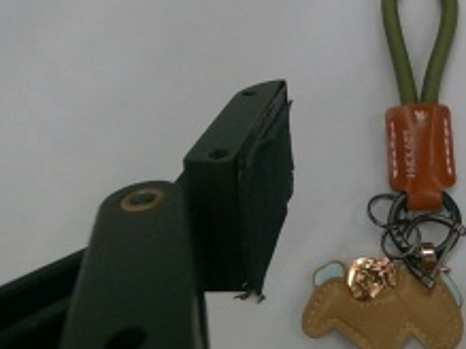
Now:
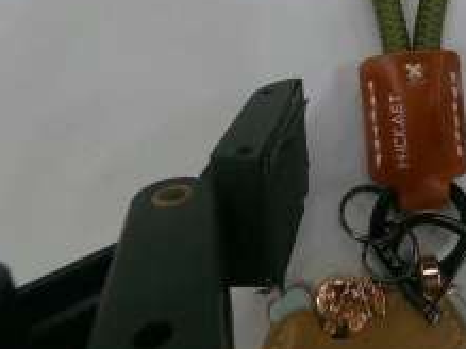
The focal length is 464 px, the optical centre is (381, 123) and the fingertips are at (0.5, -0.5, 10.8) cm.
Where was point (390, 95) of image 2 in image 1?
[404, 130]
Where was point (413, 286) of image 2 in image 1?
[416, 262]
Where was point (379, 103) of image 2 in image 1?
[397, 136]
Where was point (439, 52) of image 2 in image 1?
[436, 106]
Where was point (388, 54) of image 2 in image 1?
[403, 105]
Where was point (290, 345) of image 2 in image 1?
[327, 303]
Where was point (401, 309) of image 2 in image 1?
[406, 280]
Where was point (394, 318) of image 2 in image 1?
[402, 286]
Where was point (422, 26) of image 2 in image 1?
[426, 89]
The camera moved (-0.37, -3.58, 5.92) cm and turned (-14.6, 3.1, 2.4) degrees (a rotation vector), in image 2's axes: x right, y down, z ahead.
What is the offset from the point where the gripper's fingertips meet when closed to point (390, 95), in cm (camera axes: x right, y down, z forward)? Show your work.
Match in image 1: (404, 130)
Lens distortion: small
With the camera's turn undone = (404, 130) rotated by (14.6, -3.1, -2.4) degrees = (377, 9)
Parallax in y = 9 - 95 = -86 px
Pixels from centre = 9 - 123 = -114 px
Depth = (focal length * move down - pixels from centre * move ahead) / parallax = (464 * (-3.58) - (-114) * 5.92) / (-86) = (-1661.12 - (-674.88)) / (-86) = -986.24 / (-86) = 11.5 cm
Right of the camera = (x - centre x) * depth / focal length = (390 - 381) * 11.5 / 464 = 0.2 cm
Down from the camera = (y - centre y) * depth / focal length = (95 - 123) * 11.5 / 464 = -0.7 cm
From the fingertips = (right, down, depth) - fingertips = (0.2, -0.7, 11.5) - (0.5, -0.5, 10.8) = (-0.3, -0.2, 0.7) cm
Between the fingers? maybe
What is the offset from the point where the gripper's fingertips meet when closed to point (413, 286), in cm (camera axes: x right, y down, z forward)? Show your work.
Match in image 1: (416, 262)
Lens distortion: small
With the camera's turn undone = (416, 262) rotated by (14.6, -3.1, -2.4) degrees = (393, 139)
Parallax in y = 139 - 286 = -147 px
Pixels from centre = 139 - 123 = 16 px
Depth = (focal length * move down - pixels from centre * move ahead) / parallax = (464 * (-3.58) - 16 * 5.92) / (-147) = (-1661.12 - 94.72) / (-147) = -1755.84 / (-147) = 11.9 cm
Right of the camera = (x - centre x) * depth / focal length = (413 - 381) * 11.9 / 464 = 0.8 cm
Down from the camera = (y - centre y) * depth / focal length = (286 - 123) * 11.9 / 464 = 4.2 cm
From the fingertips = (right, down, depth) - fingertips = (0.8, 4.2, 11.9) - (0.5, -0.5, 10.8) = (0.3, 4.7, 1.1) cm
Between the fingers? no
